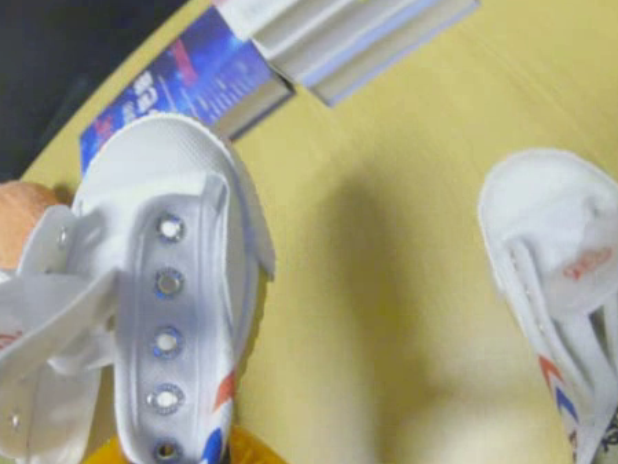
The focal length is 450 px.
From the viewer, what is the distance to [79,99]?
0.699 metres

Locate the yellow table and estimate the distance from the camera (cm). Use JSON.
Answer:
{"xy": [397, 321], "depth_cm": 28.7}

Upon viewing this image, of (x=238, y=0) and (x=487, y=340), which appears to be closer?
(x=487, y=340)

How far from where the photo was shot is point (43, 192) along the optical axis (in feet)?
1.602

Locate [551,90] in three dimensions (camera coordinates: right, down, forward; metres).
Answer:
(0.173, -0.109, 0.263)

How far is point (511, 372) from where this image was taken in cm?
24.0

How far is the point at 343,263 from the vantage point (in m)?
0.318

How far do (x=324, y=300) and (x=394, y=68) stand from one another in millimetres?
210

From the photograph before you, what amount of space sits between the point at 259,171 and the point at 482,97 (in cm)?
19.5

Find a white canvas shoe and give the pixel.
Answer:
(142,307)

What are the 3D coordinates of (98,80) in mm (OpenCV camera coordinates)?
(-348, -312, 684)

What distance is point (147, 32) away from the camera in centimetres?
64.0

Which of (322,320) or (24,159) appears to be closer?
(322,320)

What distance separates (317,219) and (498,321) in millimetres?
156

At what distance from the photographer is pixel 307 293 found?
32.6cm

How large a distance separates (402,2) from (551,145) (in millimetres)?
158

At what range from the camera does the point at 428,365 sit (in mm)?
268

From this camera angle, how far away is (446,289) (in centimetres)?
27.7

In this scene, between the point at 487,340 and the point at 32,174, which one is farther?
the point at 32,174
